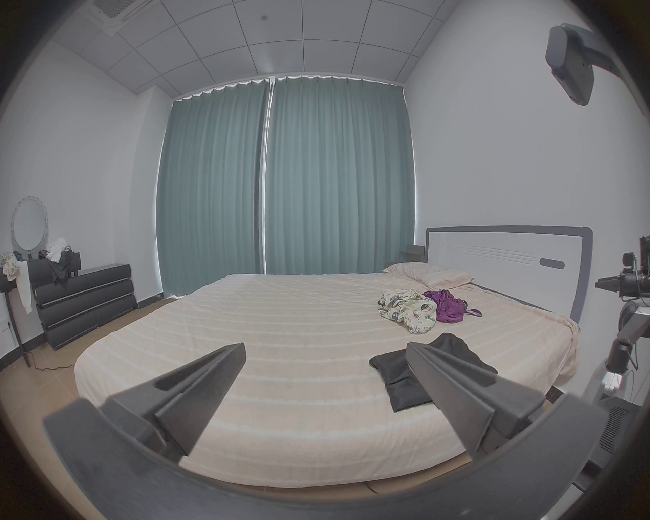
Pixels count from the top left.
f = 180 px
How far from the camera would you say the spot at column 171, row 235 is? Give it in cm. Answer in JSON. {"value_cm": 179.7}
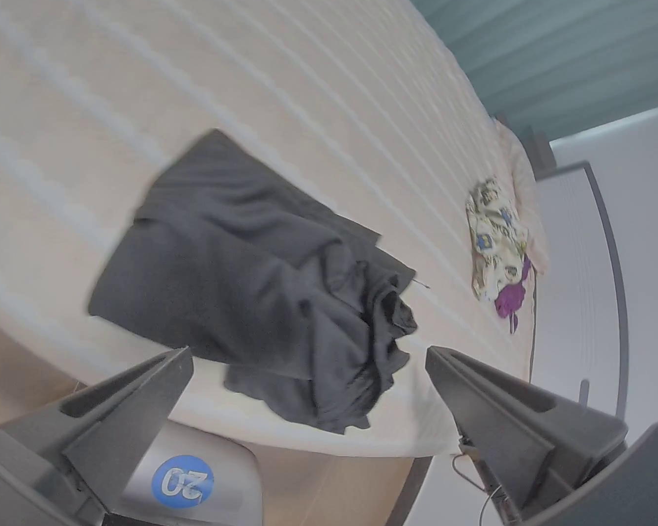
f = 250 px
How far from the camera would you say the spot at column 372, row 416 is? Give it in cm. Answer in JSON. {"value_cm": 29.3}
